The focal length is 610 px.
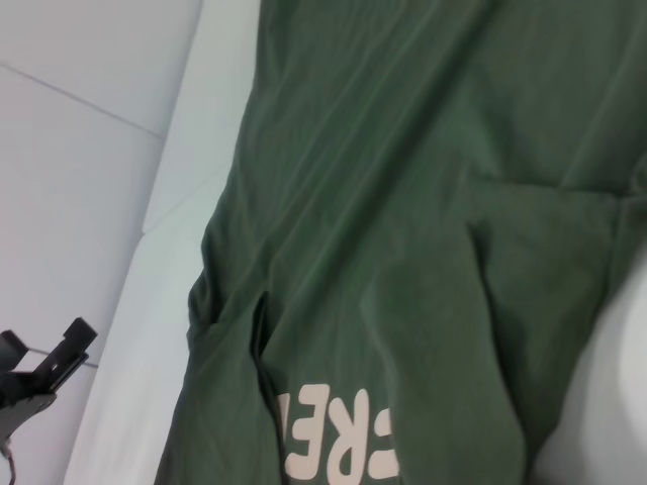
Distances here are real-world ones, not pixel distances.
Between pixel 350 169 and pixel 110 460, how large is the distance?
0.453 meters

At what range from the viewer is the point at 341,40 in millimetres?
529

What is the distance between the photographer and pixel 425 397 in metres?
0.282

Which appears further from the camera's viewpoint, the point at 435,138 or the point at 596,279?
the point at 435,138

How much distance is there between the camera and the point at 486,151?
311 millimetres

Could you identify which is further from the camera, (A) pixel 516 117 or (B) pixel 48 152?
(B) pixel 48 152

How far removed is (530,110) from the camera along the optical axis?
0.974 feet

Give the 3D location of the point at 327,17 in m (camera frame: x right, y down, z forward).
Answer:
(-0.002, -0.213, 0.576)

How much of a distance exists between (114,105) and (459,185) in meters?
0.834

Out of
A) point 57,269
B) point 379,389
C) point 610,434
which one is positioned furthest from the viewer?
point 57,269

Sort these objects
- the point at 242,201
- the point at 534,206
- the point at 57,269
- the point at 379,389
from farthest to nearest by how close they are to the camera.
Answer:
the point at 57,269 > the point at 242,201 > the point at 379,389 > the point at 534,206

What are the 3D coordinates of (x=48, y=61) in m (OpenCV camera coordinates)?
(-0.440, -0.289, 0.969)

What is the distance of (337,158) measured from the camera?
17.80 inches

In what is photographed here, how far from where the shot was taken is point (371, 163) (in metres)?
0.403

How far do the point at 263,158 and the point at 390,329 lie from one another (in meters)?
0.305

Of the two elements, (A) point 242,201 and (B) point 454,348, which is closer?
(B) point 454,348

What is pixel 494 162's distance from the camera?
11.91 inches

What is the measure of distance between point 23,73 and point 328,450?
0.852m

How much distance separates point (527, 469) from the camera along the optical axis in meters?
0.228

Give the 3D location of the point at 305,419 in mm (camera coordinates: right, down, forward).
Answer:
(-14, 104, 368)

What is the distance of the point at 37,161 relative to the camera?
0.922 m

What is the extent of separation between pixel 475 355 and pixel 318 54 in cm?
37.8

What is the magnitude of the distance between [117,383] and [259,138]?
364mm
